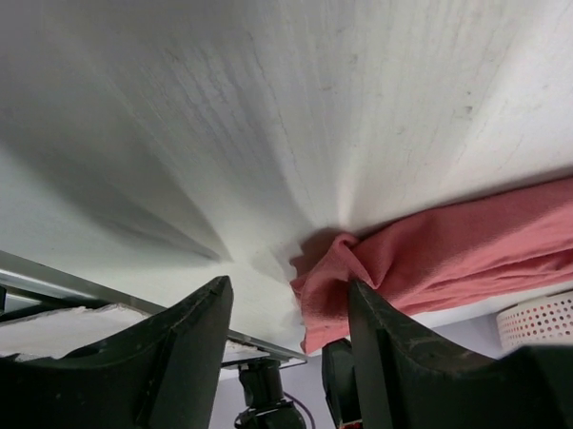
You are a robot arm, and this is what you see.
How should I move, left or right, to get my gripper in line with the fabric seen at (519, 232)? Right
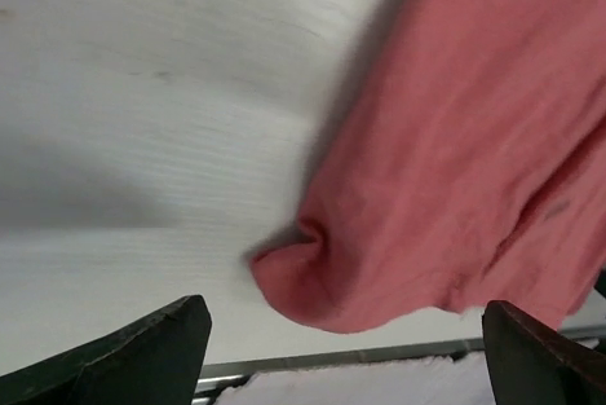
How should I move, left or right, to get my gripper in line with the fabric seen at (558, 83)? Right
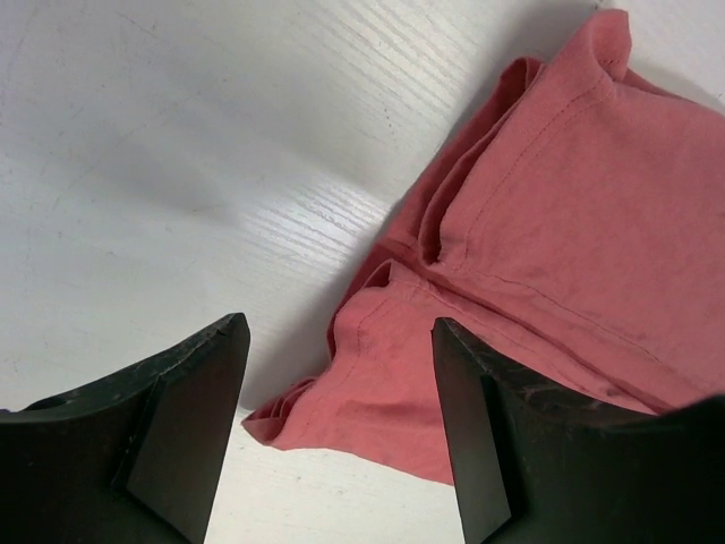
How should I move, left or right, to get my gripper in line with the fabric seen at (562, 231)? Right
